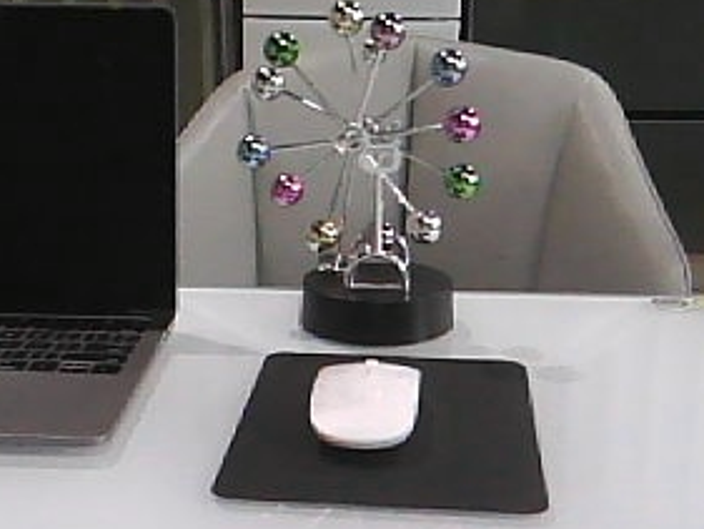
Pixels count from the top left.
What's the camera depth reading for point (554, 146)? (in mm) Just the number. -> 1051
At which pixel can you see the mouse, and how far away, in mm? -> (367, 404), 654mm
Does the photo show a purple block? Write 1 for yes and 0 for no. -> 0
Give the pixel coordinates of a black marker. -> black marker not visible
